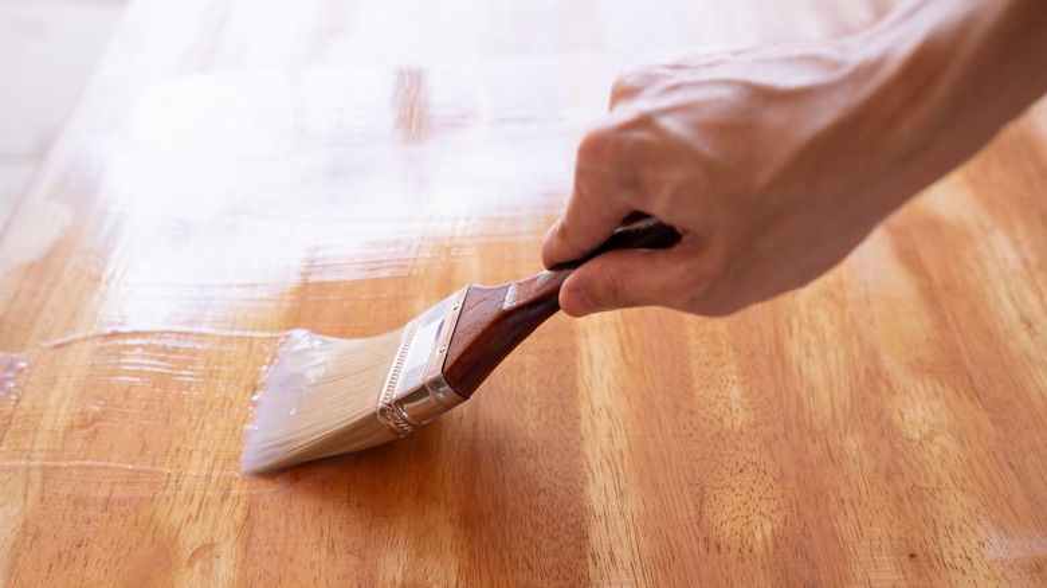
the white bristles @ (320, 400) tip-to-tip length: 78 millimeters
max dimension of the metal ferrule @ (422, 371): 58 millimeters
